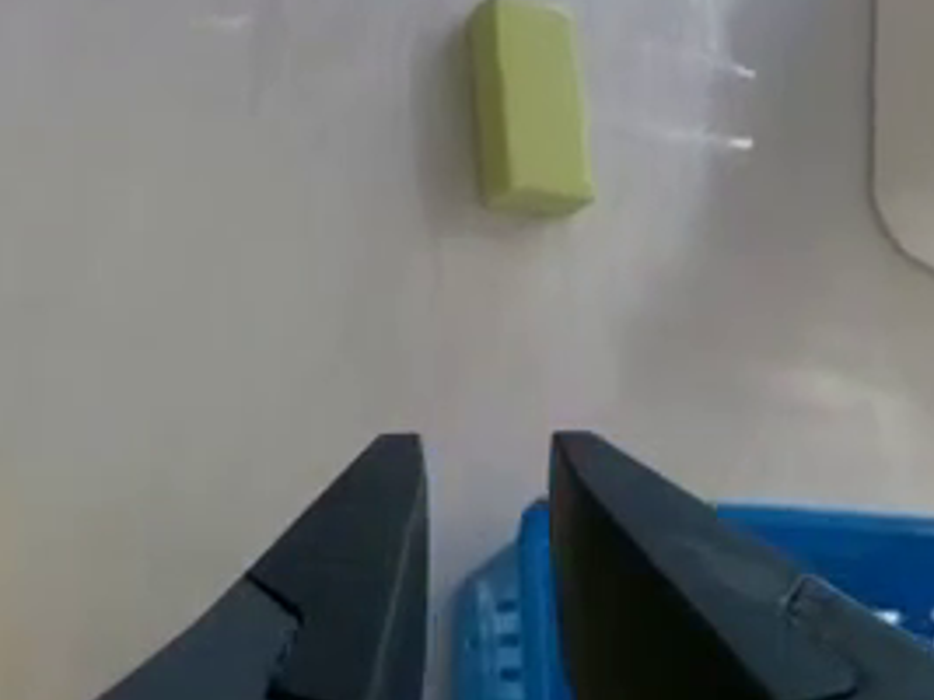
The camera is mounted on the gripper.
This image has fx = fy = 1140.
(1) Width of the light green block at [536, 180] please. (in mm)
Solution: about 31 mm
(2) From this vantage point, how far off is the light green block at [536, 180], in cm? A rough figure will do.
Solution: about 31 cm
